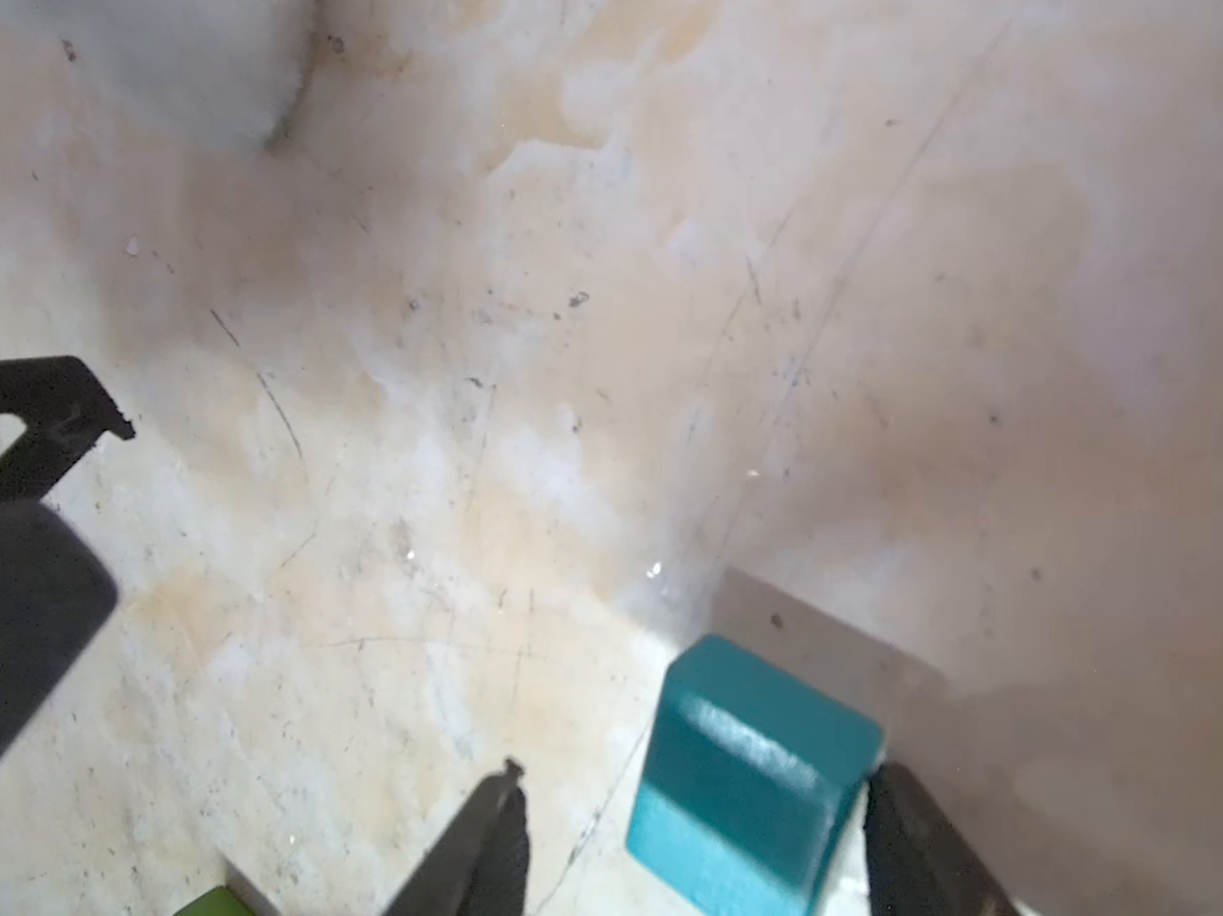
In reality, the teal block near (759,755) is 2.9 cm wide.
